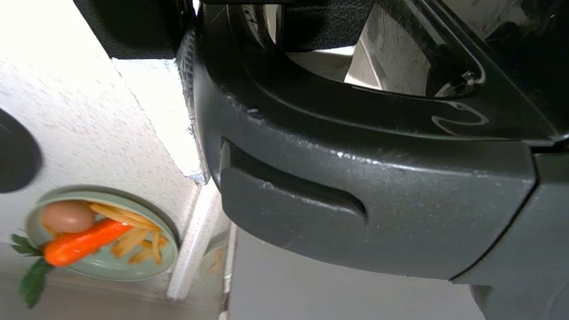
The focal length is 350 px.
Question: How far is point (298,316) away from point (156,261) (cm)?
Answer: 39.5 centimeters

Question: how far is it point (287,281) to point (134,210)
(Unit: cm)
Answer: 29.8 centimeters

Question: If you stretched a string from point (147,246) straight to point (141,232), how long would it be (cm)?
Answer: 4.4 centimeters

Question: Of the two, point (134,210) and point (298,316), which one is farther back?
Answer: point (134,210)

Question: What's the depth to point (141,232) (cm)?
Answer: 46.7 centimeters

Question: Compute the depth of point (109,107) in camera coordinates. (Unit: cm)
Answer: 34.4 centimeters

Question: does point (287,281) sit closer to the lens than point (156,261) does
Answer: yes

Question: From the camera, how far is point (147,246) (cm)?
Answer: 50.0 centimeters

